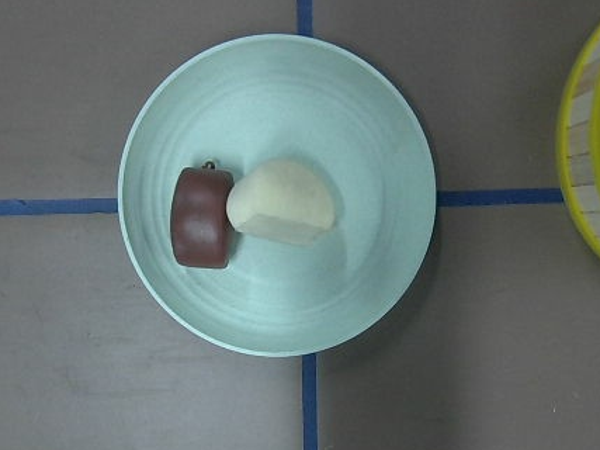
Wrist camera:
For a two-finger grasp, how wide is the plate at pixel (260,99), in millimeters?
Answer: ~199 millimeters
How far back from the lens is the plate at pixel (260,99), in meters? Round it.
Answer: ~0.42 meters
